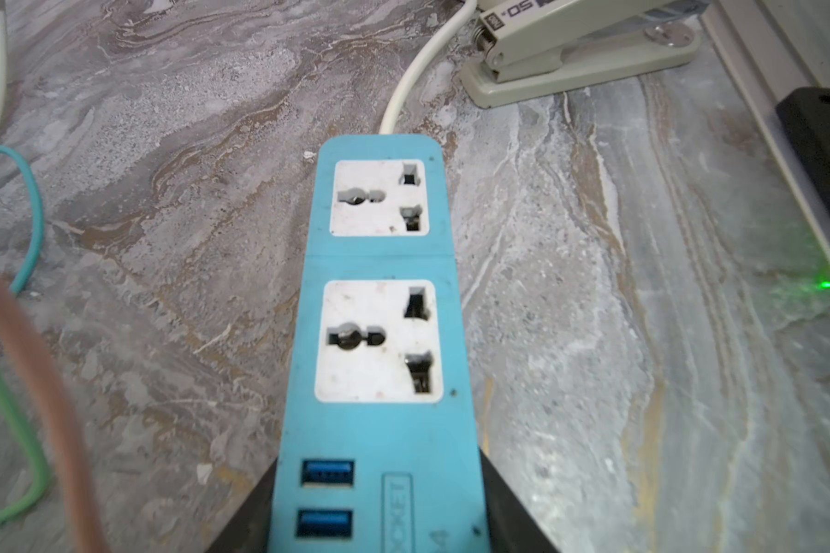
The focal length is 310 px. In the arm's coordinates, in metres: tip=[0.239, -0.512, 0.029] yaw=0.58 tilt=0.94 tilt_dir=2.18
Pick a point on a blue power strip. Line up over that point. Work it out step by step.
Blue power strip: pixel (385, 258)
Where the gripper would land: (380, 458)
Gap right in the picture: about 0.003 m
Gap up in the picture: about 0.052 m
Picture right, in the arm's axes = (cos(yaw), sin(yaw)) = (cos(0.58), sin(0.58)) = (0.836, 0.548)
Picture up, in the arm's axes = (-sin(yaw), cos(yaw)) = (-0.548, 0.836)
Move = gap right * picture right + gap up * picture up = 0.003 * (0.836, 0.548) + 0.052 * (-0.548, 0.836) = (-0.026, 0.045) m
New position = tip + move = (0.239, -0.512) + (-0.026, 0.045) = (0.213, -0.467) m
Distance to move = sqrt((-0.026)^2 + 0.045^2) = 0.052 m
Lined up already (within 0.02 m)? 0.052 >= 0.02, so no
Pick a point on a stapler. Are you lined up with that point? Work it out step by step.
Stapler: pixel (582, 53)
Where the gripper would land: (380, 458)
Gap right in the picture: about 0.116 m
Gap up in the picture: about 0.192 m
Picture right, in the arm's axes = (cos(yaw), sin(yaw)) = (cos(0.58), sin(0.58)) = (0.836, 0.548)
Picture up, in the arm's axes = (-sin(yaw), cos(yaw)) = (-0.548, 0.836)
Move = gap right * picture right + gap up * picture up = 0.116 * (0.836, 0.548) + 0.192 * (-0.548, 0.836) = (-0.008, 0.224) m
New position = tip + move = (0.239, -0.512) + (-0.008, 0.224) = (0.231, -0.288) m
Distance to move = sqrt((-0.008)^2 + 0.224^2) = 0.224 m
Lined up (within 0.02 m)? 0.224 >= 0.02, so no
